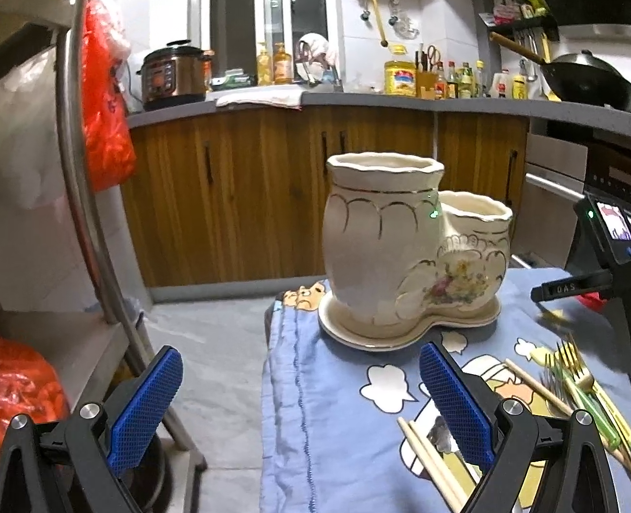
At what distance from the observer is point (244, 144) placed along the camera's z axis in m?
0.934

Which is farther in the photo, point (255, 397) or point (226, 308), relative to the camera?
point (226, 308)

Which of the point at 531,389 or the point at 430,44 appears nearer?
the point at 531,389

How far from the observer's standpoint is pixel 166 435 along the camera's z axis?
0.522 metres

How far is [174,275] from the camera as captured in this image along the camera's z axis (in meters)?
1.116

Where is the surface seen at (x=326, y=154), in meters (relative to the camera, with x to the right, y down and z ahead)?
(0.040, -0.355, 0.989)

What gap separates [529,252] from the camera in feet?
2.007

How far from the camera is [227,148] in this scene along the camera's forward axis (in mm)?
930

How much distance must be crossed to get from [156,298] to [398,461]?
1.251m

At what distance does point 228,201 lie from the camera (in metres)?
1.014

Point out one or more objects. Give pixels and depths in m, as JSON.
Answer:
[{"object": "cream ceramic holder", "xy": [398, 254], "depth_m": 0.185}, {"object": "blue cloth", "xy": [331, 427], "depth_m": 0.172}]

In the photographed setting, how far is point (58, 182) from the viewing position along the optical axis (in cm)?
43.6

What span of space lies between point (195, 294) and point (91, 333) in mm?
885

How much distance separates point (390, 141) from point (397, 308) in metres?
0.937

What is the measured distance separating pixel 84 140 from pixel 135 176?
30.60 inches

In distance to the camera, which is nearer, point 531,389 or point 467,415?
point 467,415

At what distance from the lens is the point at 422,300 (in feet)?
0.700

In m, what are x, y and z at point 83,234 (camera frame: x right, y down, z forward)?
(-0.280, -0.029, 0.277)
